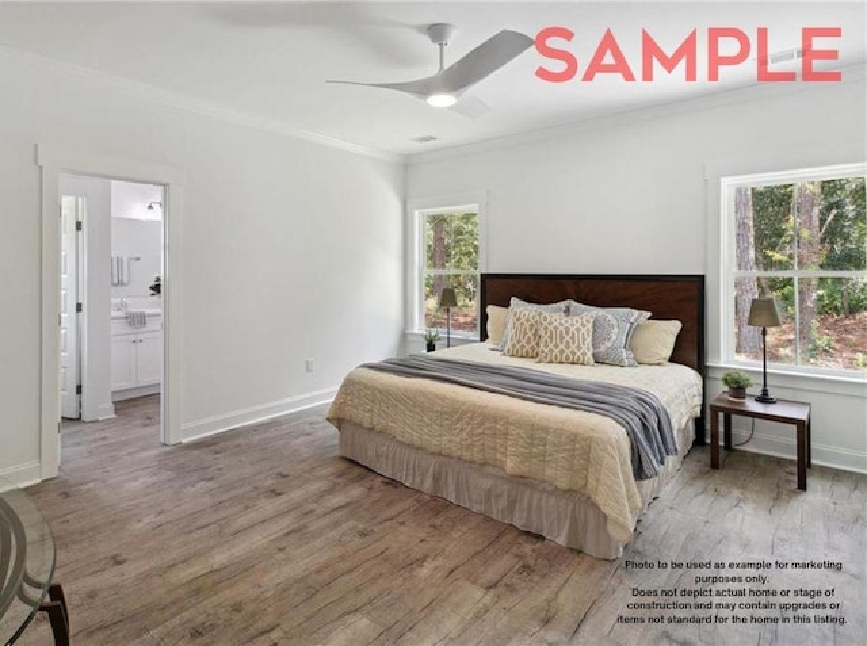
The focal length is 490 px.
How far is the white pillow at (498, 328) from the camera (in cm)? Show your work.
Endpoints: (498, 306), (492, 346)
Real span ≈ 39.2 cm
Span in pixels = sqrt((498 - 492)^2 + (346 - 306)^2) = 40 px
Depth = focal length * real span / span in pixels = 490 * 39.2 / 40 = 480.2 cm
